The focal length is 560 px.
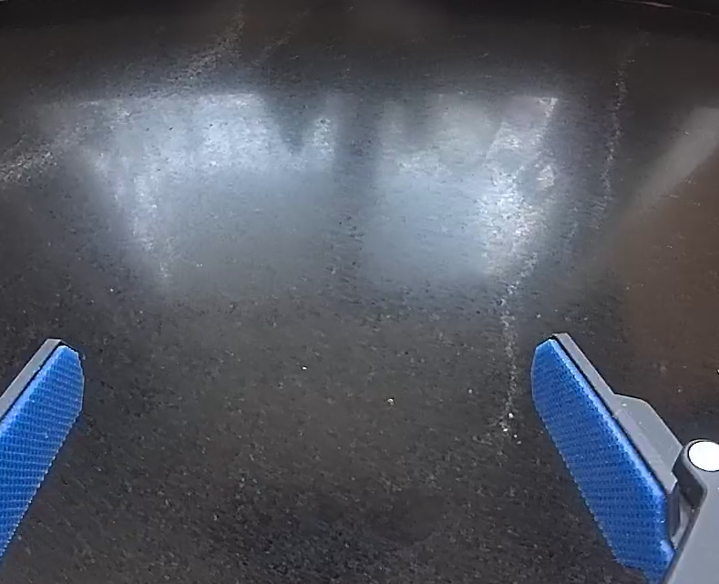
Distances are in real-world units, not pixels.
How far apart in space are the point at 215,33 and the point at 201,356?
0.823 ft

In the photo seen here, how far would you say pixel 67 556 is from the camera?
24.3 cm

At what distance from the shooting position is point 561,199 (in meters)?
0.35

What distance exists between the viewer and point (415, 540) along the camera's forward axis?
0.27m

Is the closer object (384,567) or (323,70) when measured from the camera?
(384,567)

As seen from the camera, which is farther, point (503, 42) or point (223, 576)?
point (503, 42)

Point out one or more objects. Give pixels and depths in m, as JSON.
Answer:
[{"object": "black counter", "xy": [300, 232], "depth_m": 0.326}]

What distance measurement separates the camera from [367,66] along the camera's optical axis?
14.99 inches

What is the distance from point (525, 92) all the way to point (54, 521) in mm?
415

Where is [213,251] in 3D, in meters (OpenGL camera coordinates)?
(-0.084, 0.023, -0.317)

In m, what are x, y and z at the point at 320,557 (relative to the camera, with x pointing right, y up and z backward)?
(-0.016, -0.135, -0.260)

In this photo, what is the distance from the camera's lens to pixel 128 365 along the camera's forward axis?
11.29 inches

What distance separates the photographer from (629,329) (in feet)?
1.05

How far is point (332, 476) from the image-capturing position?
27.6cm

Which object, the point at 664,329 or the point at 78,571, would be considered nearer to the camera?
the point at 78,571

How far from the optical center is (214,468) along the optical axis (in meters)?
0.27

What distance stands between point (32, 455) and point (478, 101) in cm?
36.3

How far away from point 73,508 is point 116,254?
5.96 inches
